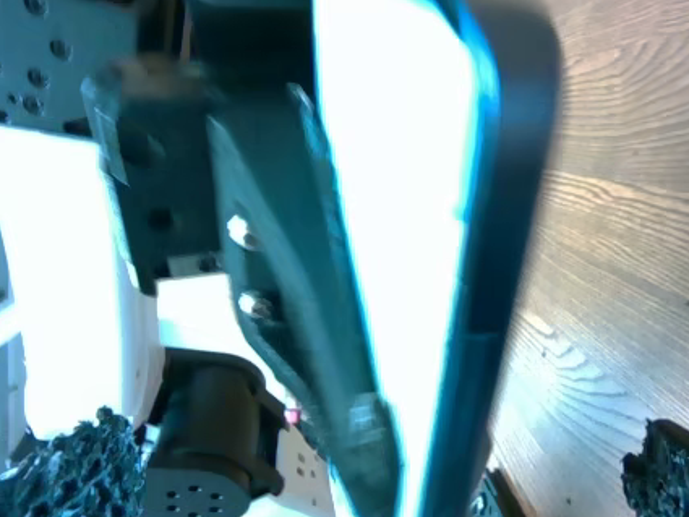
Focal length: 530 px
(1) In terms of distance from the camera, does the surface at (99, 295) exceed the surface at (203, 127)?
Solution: yes
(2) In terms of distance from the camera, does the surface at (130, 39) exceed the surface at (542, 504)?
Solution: no
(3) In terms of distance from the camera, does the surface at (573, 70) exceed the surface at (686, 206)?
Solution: yes
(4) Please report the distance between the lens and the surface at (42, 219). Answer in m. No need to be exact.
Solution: 0.22 m
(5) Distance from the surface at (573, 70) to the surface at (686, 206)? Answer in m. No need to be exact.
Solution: 0.27 m
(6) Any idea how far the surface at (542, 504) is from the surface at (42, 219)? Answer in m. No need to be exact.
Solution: 0.51 m
